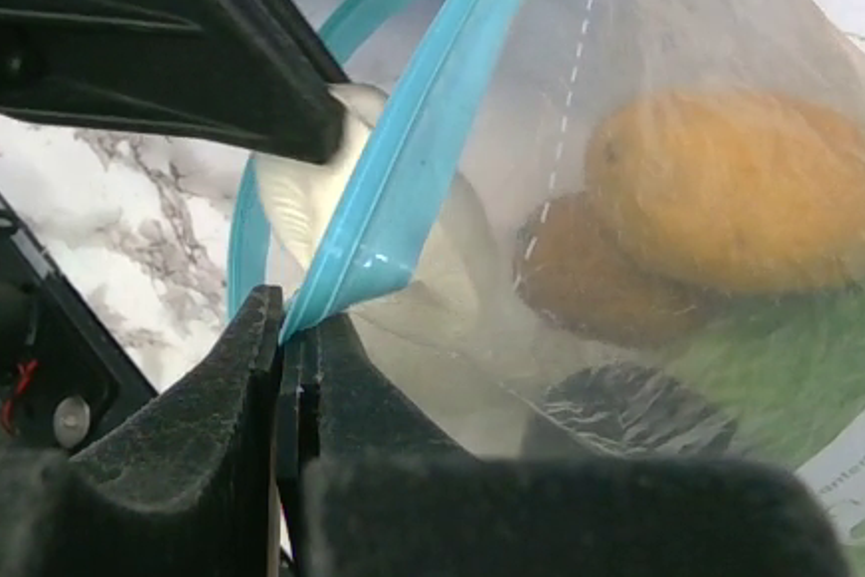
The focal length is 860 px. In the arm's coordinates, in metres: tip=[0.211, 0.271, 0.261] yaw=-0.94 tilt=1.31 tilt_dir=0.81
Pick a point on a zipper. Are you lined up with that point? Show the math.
Zipper: pixel (424, 104)
Going straight down, the gripper lands at: (649, 431)
Offset right in the image: about 0.030 m (as if seen from straight overhead; perspective puts the point's pixel left of the landing spot)
Offset up in the image: about 0.026 m
Image right, in the arm's axes = (cos(yaw), sin(yaw)) = (cos(-0.94), sin(-0.94)) = (0.590, -0.808)
Image up, in the arm's axes = (-sin(yaw), cos(yaw)) = (0.808, 0.590)
Move = offset right * image right + offset up * image up = 0.030 * (0.590, -0.808) + 0.026 * (0.808, 0.590) = (0.039, -0.009) m
Target = tip + move = (0.211, 0.271) + (0.039, -0.009) = (0.250, 0.262) m
Length of the move = sqrt(0.039^2 + (-0.009)^2) = 0.040 m
Lined up (within 0.02 m)? 0.040 >= 0.02, so no
